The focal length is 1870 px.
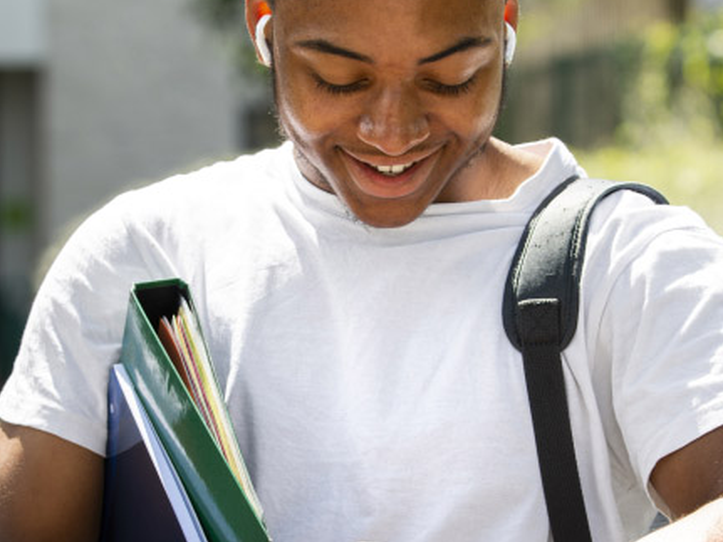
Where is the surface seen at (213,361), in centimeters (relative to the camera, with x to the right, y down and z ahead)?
(-14, 8, 173)

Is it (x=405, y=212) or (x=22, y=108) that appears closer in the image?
(x=405, y=212)

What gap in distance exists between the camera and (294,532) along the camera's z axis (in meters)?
1.66

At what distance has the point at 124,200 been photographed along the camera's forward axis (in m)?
1.83

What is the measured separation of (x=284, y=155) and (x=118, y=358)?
261 mm

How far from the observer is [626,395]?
1.56 m

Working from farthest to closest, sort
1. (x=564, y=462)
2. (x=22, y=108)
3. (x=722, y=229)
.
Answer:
(x=22, y=108) > (x=722, y=229) > (x=564, y=462)

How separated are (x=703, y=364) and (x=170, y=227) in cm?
56

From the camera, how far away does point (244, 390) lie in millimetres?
1706

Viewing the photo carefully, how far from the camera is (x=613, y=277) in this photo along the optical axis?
1.60 m

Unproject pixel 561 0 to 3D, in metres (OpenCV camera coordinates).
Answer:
(1.42, -1.92, 13.44)

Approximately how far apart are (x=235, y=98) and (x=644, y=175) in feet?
41.6

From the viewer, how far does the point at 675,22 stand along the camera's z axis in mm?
11318

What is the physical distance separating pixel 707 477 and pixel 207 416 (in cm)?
43

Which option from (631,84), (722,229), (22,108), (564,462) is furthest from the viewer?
(22,108)

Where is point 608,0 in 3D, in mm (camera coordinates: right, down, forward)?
(1645, -1798, 12566)

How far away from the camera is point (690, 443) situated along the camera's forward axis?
1.51 meters

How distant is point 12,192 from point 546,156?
827 inches

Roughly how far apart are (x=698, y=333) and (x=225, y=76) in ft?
63.0

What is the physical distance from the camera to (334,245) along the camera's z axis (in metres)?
1.72

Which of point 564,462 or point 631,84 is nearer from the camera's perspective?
point 564,462

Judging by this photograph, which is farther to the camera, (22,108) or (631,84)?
(22,108)

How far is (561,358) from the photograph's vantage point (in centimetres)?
159
